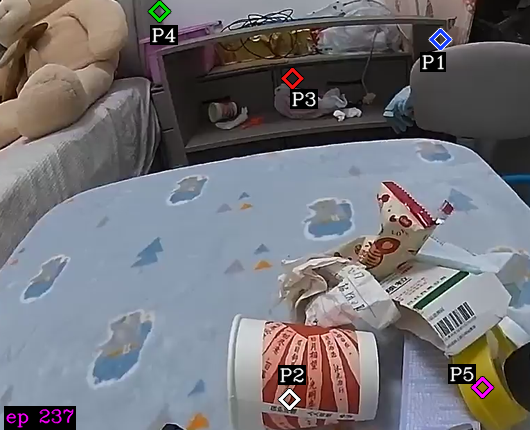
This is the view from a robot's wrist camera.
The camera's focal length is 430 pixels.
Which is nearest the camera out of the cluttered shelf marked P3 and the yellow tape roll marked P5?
The closer one is the yellow tape roll.
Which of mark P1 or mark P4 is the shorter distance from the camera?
Looks like mark P1.
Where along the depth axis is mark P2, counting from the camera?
I'd estimate 20.4 cm.
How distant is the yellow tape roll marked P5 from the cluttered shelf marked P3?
Roughly 141.3 cm.
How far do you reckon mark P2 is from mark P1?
It comes to 117.7 cm.
